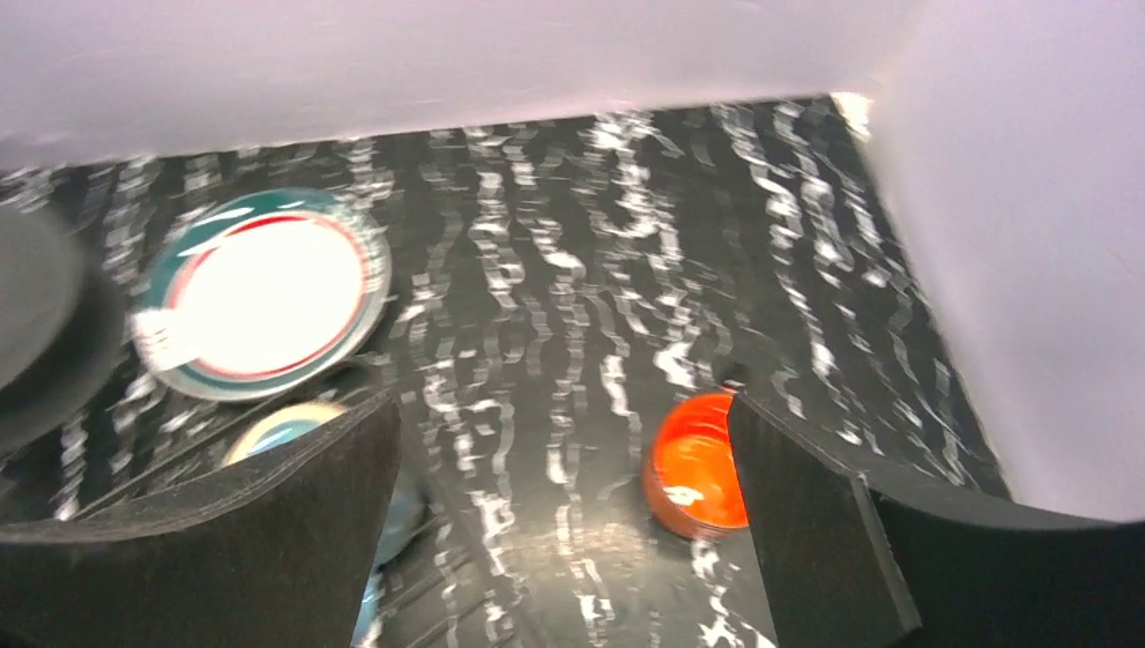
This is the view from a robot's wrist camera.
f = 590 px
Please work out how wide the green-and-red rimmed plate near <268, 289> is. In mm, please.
210mm
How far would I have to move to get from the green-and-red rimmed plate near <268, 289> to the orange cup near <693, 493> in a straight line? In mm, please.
389mm
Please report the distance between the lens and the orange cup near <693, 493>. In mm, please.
392mm
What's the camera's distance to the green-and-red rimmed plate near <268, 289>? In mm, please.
503mm
